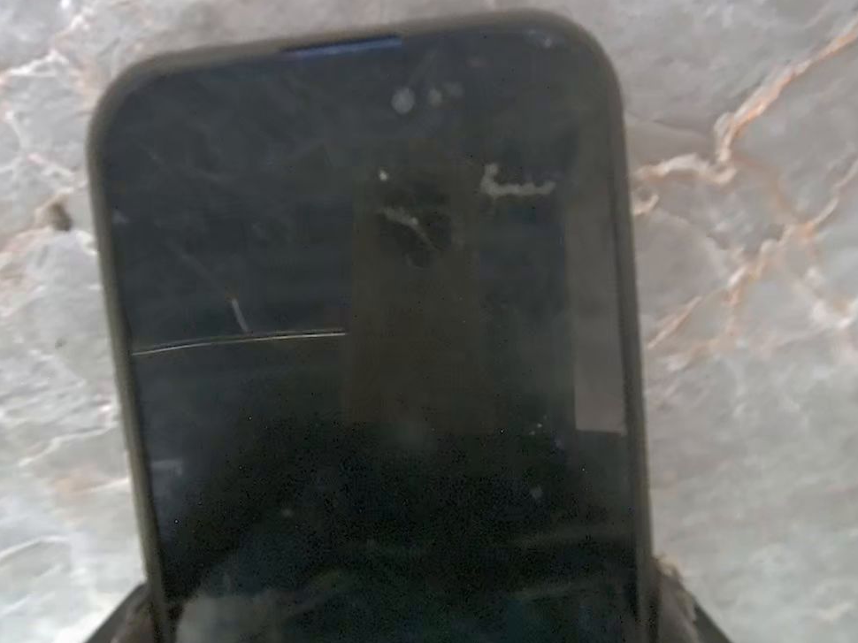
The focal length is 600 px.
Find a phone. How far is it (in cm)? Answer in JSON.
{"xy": [365, 247], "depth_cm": 8.2}
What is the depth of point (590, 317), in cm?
8.2
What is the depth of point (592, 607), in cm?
8.6
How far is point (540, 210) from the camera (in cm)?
8.1
